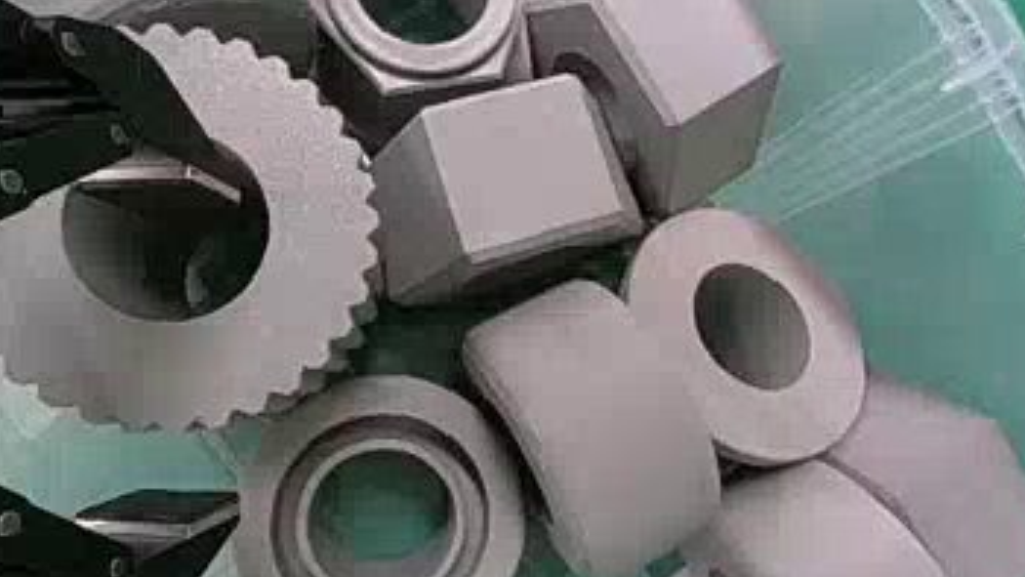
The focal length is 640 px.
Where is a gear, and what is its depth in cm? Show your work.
Position in the image: (156, 355)
Edges: (83, 412), (315, 91)
Size in pixels = sqrt((315 - 83)**2 + (412 - 91)**2) = 396 px
Real size ~ 10.5 cm
Distance from the camera = focal length * real size / size in pixels = 640 * 10.5 / 396 = 17.0 cm
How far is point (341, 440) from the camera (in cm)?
22.9
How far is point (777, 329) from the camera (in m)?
0.247
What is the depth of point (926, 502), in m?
0.206
